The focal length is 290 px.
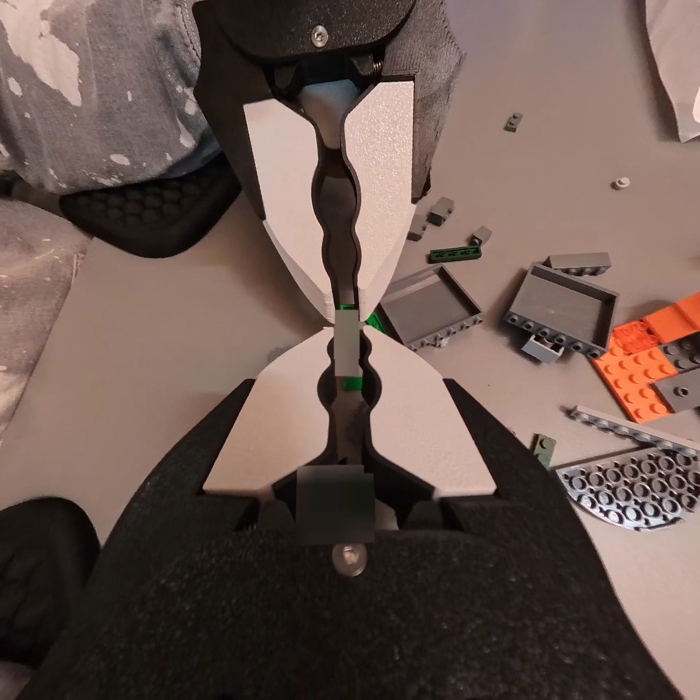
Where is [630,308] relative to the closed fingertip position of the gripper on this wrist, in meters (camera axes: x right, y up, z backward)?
(0.162, 0.015, -0.025)

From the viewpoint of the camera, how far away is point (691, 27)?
8.15 inches

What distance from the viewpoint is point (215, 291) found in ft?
0.713

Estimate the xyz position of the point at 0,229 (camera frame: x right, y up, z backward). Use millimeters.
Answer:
(-276, 96, -232)

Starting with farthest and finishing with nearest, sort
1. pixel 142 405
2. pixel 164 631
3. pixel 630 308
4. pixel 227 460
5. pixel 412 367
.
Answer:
pixel 142 405 → pixel 630 308 → pixel 412 367 → pixel 227 460 → pixel 164 631

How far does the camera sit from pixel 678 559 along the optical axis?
0.127 metres

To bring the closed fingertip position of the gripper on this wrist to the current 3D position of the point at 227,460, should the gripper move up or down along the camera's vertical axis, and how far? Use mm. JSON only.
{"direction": "down", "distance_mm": 35}

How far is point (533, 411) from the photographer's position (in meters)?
0.157

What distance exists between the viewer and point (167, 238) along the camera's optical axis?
0.225m

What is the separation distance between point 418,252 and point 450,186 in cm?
6.4

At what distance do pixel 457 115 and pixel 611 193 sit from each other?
134 mm

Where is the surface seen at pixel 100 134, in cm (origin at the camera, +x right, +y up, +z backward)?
(-17.5, 15.1, -20.6)

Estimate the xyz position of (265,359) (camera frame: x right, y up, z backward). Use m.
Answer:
(-0.055, -0.006, -0.192)

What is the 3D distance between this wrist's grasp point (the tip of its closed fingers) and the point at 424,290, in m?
0.074

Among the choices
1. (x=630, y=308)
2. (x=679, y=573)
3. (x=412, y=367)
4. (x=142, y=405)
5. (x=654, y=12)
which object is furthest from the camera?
(x=654, y=12)

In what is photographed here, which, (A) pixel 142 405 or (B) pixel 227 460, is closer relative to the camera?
(B) pixel 227 460

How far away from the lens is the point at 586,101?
23.1cm

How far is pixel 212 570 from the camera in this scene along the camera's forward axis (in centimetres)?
4.8

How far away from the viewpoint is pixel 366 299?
13.6 centimetres

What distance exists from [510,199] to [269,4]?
17.9 centimetres

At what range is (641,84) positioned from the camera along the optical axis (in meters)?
0.229

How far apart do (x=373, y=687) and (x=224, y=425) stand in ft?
0.196

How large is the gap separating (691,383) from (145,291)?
1.125 ft

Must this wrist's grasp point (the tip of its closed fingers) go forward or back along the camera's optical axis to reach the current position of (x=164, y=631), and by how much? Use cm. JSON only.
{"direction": "back", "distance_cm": 10.2}

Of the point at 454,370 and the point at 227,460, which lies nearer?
the point at 227,460

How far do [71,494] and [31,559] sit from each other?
34 mm
